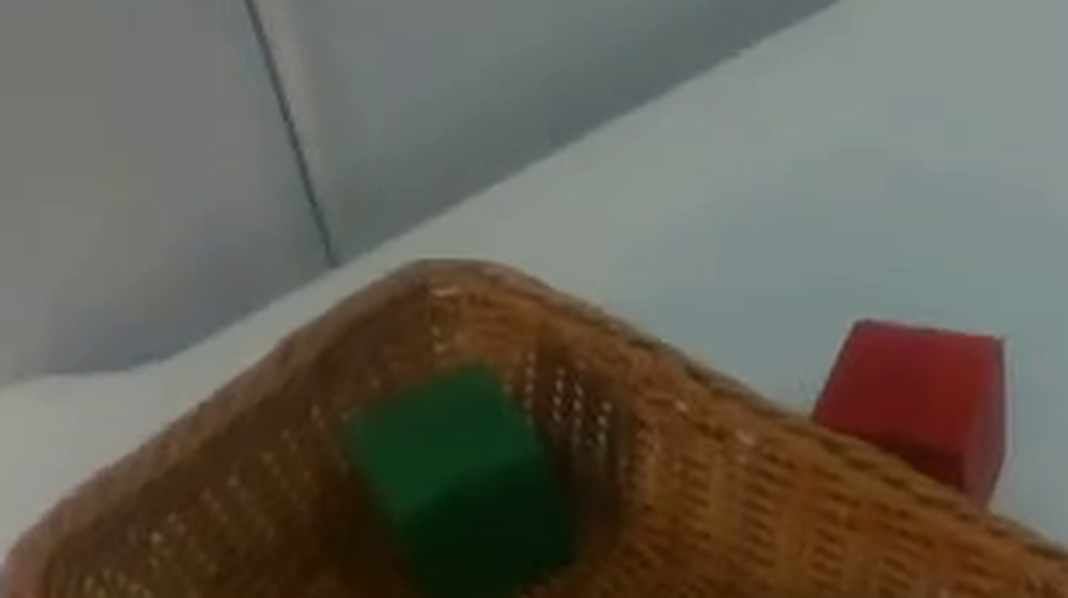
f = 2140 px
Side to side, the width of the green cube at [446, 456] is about 0.050m.
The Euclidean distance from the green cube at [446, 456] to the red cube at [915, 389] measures 0.142m.
